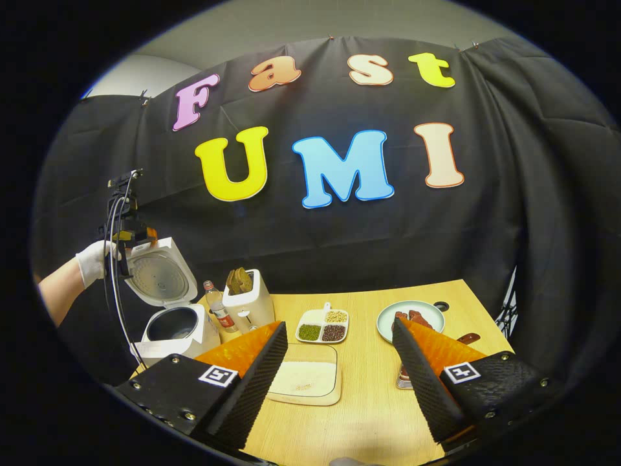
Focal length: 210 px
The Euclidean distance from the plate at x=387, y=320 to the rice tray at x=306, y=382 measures 32.0 centimeters.
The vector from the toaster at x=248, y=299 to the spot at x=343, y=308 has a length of 32.4 centimeters.
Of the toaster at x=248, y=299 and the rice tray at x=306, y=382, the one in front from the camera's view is the rice tray.
